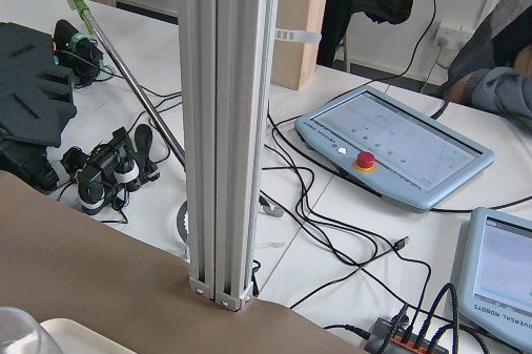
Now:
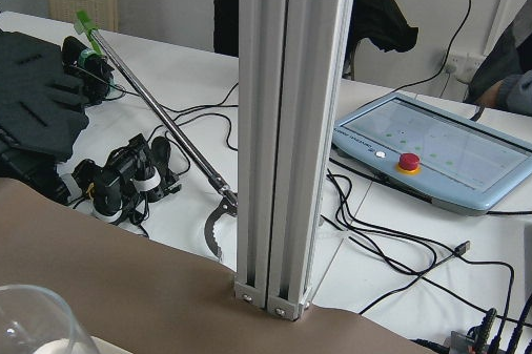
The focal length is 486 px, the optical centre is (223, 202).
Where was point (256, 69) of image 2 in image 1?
[195, 128]
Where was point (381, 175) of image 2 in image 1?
[340, 170]
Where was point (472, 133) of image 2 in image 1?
[430, 132]
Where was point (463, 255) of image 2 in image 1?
[399, 250]
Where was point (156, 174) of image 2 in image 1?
[134, 167]
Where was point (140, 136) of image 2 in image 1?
[122, 129]
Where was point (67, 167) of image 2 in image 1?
[57, 153]
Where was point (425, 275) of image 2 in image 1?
[364, 267]
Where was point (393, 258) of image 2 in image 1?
[340, 250]
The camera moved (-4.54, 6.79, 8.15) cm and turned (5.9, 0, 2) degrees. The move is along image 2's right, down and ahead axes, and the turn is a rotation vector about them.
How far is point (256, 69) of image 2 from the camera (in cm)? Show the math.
In image 1: (195, 128)
Lens distortion: small
Corrected for the turn = (195, 128) rotated by (-5.9, 0, -2) degrees = (194, 180)
Shift in y = 180 − 69 = 111 px
Pixels from centre = 180 − 202 = -22 px
Depth = (focal length × move down − pixels from centre × move ahead) / shift = (486 × 6.79 − (-22) × 8.15) / 111 = (3299.94 − (-179.3)) / 111 = 3479.24 / 111 = 31.3 cm
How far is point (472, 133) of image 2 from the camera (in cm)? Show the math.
In image 1: (430, 132)
Lens distortion: small
Corrected for the turn = (430, 132) rotated by (-5.9, 0, -2) degrees = (426, 175)
Shift in x = 426 − 472 = -46 px
Pixels from centre = 426 − 223 = 203 px
Depth = (focal length × move right − pixels from centre × move ahead) / shift = (486 × (-4.54) − 203 × 8.15) / (-46) = (-2206.44 − 1654.45) / (-46) = -3860.89 / (-46) = 83.9 cm
